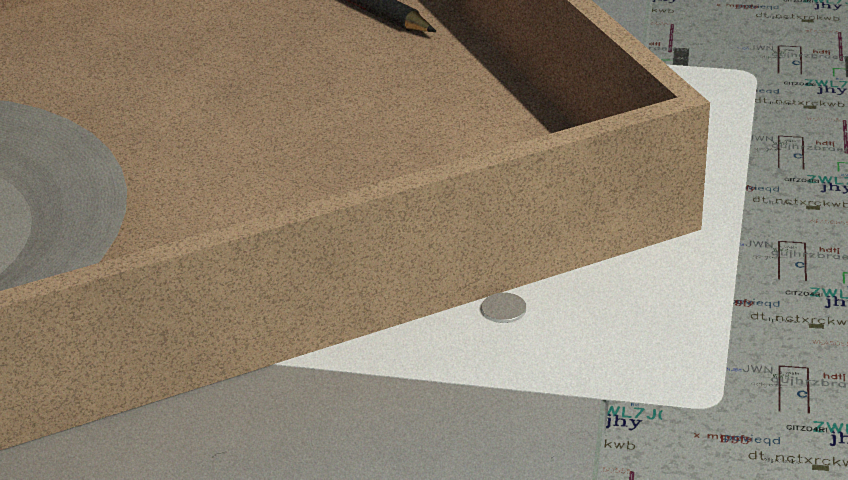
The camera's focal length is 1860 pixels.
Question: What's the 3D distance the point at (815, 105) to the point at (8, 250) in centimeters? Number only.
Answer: 166.9

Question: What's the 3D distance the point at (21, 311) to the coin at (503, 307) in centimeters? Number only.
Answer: 23.1

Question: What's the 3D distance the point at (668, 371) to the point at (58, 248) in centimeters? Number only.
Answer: 30.5

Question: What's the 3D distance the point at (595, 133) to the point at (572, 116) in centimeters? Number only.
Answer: 14.1

